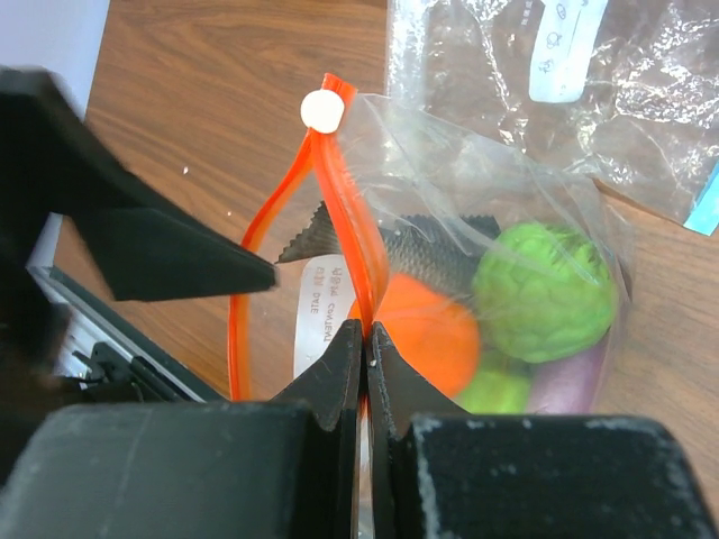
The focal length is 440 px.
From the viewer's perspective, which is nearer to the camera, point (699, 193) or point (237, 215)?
point (699, 193)

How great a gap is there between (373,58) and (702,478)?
41.4cm

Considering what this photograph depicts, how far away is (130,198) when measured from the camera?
0.540ft

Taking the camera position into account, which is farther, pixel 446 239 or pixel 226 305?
pixel 226 305

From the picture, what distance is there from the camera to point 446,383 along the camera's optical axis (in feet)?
0.70

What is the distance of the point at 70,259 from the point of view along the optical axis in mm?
632

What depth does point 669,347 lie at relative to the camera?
0.990ft

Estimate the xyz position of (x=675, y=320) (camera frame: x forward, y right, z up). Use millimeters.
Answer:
(299, 211, -30)

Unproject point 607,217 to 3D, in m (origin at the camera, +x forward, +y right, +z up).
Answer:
(0.311, 0.169, 0.042)

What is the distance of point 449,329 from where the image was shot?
21.7 centimetres

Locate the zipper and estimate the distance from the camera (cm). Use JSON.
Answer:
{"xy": [349, 263], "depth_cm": 13.1}

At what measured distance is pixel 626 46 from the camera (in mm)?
280

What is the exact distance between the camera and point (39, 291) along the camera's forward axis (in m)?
0.17

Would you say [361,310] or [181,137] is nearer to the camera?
[361,310]

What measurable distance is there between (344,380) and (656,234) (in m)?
0.30

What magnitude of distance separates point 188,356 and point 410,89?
15.37 inches

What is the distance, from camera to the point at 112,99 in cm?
57.3

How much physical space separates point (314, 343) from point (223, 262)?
8.2 cm

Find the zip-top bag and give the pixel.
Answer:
(449, 142)
